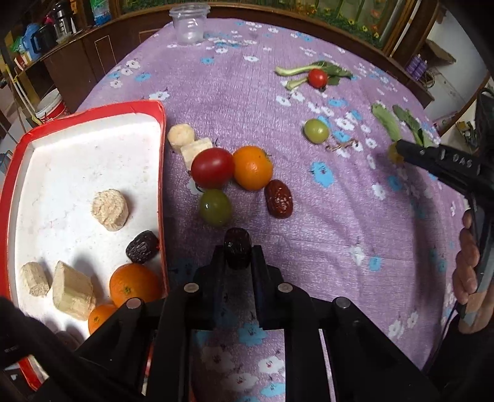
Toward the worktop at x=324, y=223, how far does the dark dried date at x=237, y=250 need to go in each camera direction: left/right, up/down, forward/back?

0.078 m to the right, 0.011 m up, 0.042 m forward

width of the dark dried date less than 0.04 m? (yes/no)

Yes

